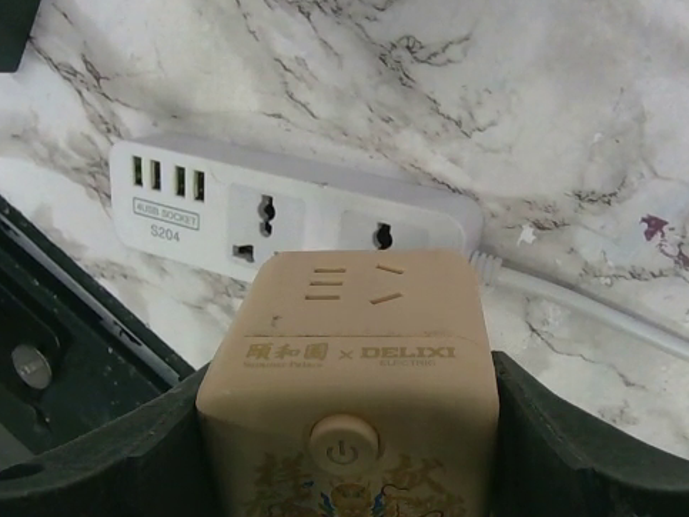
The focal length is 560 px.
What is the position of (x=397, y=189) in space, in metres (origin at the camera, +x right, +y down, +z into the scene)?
(0.021, -0.027, 0.220)

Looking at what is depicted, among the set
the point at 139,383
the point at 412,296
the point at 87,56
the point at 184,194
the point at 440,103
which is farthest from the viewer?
the point at 139,383

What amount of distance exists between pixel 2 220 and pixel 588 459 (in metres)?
0.36

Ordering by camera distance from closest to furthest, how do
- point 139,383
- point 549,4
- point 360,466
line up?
point 360,466 < point 549,4 < point 139,383

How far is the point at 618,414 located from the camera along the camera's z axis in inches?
8.77

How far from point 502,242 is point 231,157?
117mm

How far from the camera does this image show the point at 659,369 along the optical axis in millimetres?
210

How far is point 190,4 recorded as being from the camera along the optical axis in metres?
0.25

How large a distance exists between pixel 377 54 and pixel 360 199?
0.06 meters

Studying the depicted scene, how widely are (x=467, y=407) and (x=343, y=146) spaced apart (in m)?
0.16

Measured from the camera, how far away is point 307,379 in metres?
0.10

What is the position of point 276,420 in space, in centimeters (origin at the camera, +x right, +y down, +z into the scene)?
(-1.2, 2.9, 9.8)

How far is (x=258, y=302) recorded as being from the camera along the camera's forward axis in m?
0.12

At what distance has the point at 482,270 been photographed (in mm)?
224

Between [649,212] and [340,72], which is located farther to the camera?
[340,72]

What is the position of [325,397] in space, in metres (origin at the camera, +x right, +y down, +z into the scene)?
(-0.003, 0.024, 0.097)

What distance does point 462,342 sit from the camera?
0.11 metres

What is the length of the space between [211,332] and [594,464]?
0.25 meters

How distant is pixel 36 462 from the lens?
0.08m

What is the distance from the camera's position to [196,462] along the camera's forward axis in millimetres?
97

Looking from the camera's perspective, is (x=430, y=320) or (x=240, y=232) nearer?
(x=430, y=320)

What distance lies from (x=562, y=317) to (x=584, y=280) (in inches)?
0.71

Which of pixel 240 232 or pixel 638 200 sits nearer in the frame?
pixel 638 200
